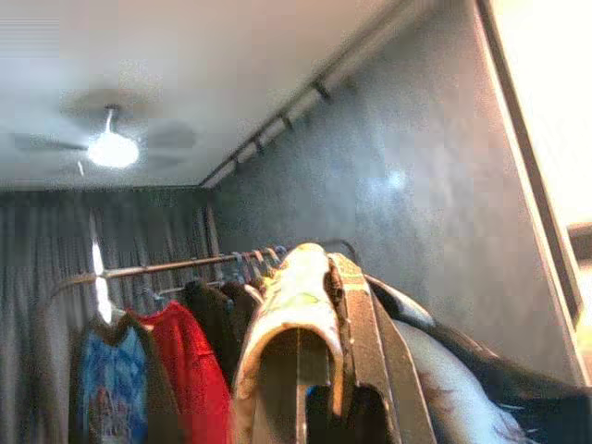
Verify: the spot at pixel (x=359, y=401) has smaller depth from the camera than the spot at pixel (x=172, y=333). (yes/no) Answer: yes
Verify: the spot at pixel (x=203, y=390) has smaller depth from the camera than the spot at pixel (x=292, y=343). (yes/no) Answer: no
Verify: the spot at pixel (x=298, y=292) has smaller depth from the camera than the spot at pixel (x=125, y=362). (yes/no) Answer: yes
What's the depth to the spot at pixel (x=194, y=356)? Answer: about 30.1 in
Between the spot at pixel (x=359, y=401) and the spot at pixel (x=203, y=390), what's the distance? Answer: about 30.4 in
